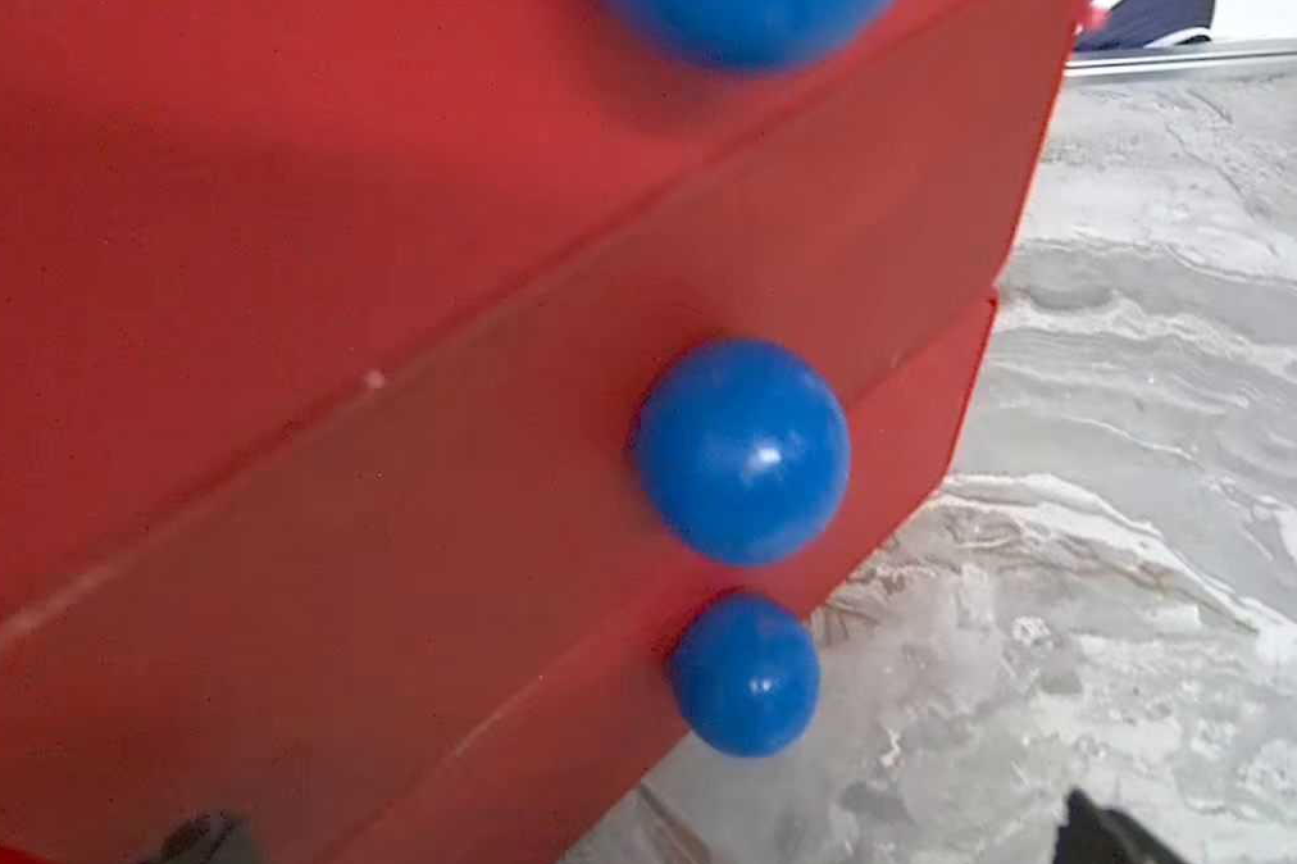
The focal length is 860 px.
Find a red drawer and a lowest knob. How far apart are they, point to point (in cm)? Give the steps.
Red drawer: pixel (121, 185), depth ≈ 6.2 cm
Lowest knob: pixel (742, 678), depth ≈ 16.6 cm
Offset in the image plane ≈ 8.6 cm
Depth offset = 16.6 - 6.2 = 10.4 cm
Distance = √(offset in the image plane² + depth offset²) = √(8.6² + 10.4²) = 13.5 cm
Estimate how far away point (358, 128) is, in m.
0.071
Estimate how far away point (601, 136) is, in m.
0.089
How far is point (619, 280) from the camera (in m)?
0.103
